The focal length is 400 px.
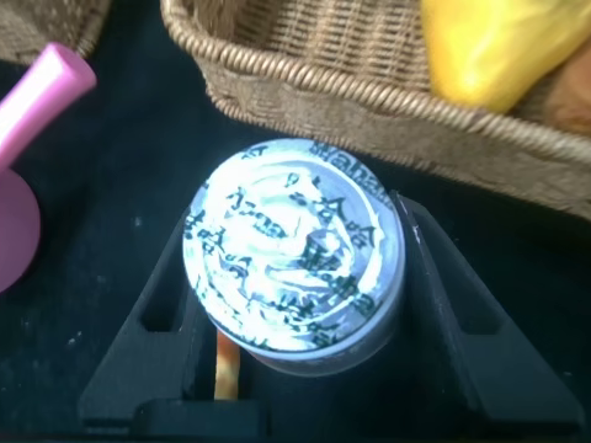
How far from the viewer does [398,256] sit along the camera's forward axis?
8.8 cm

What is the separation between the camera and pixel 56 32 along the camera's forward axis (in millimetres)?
213

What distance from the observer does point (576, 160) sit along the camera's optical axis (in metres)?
0.147

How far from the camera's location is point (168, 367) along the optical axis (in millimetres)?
73

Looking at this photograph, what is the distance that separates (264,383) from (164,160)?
132mm

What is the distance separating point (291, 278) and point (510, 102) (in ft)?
0.469

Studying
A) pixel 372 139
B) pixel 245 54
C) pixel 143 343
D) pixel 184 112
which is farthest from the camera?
pixel 184 112

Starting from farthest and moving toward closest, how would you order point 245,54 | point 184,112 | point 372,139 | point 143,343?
point 184,112
point 372,139
point 245,54
point 143,343

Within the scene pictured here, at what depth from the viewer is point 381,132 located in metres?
0.183

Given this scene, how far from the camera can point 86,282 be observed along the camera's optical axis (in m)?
0.216

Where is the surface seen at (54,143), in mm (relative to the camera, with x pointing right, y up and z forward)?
(-143, 47, 230)

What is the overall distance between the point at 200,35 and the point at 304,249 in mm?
118

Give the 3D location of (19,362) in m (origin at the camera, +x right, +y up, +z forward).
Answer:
(-0.154, -0.078, 0.212)

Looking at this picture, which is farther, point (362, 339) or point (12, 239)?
point (12, 239)

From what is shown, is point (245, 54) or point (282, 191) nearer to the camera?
point (282, 191)

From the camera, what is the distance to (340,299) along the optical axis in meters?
0.081

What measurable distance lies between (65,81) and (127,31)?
0.091m

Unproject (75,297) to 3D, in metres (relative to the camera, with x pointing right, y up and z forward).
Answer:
(-0.122, -0.042, 0.215)

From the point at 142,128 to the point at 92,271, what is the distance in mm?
86

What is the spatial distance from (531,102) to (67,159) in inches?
9.66

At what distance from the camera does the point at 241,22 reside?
0.709 ft

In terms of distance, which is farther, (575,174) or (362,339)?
(575,174)

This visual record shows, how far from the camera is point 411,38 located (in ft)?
0.726
